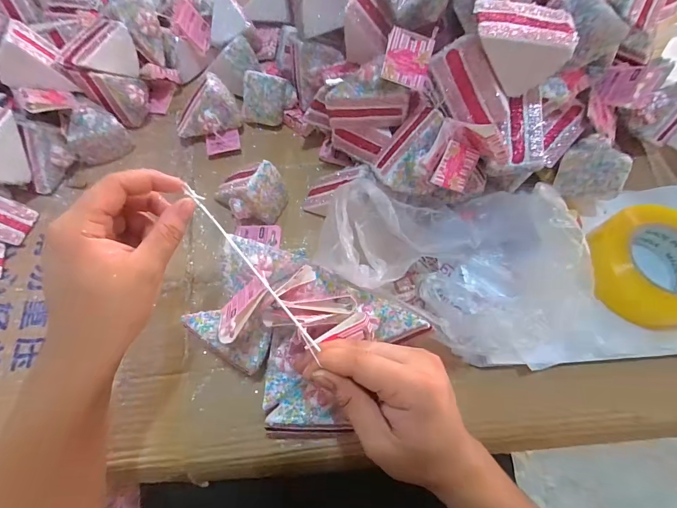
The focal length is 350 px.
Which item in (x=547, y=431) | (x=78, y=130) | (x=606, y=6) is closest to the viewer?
(x=606, y=6)

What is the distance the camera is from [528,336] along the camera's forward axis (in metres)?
0.344

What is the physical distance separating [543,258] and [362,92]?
24.7 centimetres

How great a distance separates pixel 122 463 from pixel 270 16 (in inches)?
24.79

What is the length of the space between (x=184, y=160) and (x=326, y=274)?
286 mm

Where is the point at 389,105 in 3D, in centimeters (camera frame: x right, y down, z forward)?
(5.6, -16.1, 38.1)

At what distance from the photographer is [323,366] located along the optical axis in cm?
24.4

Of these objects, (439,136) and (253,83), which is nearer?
(439,136)

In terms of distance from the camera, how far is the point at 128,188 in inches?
9.70

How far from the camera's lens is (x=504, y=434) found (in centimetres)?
39.9

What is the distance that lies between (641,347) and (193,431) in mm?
477

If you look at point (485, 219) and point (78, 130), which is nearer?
point (485, 219)

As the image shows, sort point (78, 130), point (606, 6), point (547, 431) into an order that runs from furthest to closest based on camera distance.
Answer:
1. point (78, 130)
2. point (547, 431)
3. point (606, 6)

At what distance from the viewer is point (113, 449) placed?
13.52 inches

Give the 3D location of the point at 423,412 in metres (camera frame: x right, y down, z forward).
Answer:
(0.054, 0.101, 0.226)

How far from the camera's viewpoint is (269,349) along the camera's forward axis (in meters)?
0.345

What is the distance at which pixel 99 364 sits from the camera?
0.233 m

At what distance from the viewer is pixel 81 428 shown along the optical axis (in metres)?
0.240

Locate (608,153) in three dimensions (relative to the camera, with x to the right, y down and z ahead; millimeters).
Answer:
(299, -111, 392)

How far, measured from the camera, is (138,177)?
0.811 ft

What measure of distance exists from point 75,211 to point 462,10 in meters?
0.386

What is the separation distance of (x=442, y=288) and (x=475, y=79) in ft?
0.744

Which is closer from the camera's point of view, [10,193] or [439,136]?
[439,136]
